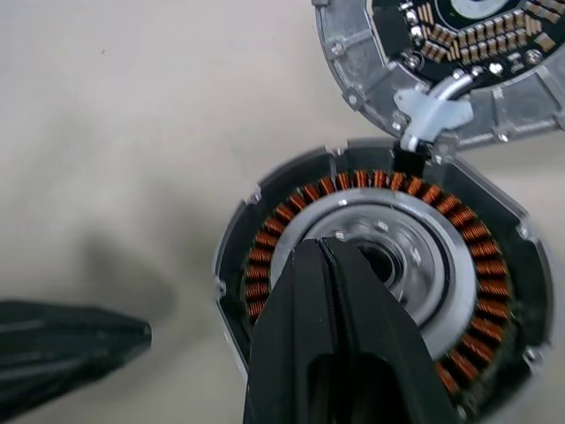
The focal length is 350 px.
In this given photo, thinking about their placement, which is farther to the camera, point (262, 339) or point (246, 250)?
point (246, 250)

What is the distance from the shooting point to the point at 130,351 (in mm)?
103

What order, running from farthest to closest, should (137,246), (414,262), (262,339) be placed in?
(137,246)
(414,262)
(262,339)

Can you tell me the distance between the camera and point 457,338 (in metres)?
0.090

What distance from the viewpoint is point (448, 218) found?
0.110 metres

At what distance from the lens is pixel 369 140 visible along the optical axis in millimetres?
123

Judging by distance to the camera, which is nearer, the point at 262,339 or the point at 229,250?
the point at 262,339

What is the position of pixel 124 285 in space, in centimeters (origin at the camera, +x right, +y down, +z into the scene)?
(-6.6, 3.1, 14.7)

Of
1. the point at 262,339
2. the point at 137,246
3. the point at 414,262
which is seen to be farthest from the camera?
the point at 137,246

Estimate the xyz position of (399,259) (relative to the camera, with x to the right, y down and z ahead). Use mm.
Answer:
(36, 14, 104)

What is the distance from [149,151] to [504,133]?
0.165 metres

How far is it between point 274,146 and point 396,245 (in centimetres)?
8.6

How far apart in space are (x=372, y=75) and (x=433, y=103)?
0.070 ft

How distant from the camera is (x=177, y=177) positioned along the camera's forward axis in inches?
6.85

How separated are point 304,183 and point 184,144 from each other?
0.088m

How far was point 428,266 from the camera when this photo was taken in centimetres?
10.0

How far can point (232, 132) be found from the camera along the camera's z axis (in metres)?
0.182

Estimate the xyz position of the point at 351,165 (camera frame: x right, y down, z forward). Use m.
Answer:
(0.027, -0.017, 0.127)

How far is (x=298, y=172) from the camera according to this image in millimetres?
125

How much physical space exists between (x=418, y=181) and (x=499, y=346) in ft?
0.180

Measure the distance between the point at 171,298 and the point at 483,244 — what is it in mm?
113

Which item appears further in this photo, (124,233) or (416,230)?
(124,233)

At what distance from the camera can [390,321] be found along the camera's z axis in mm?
63
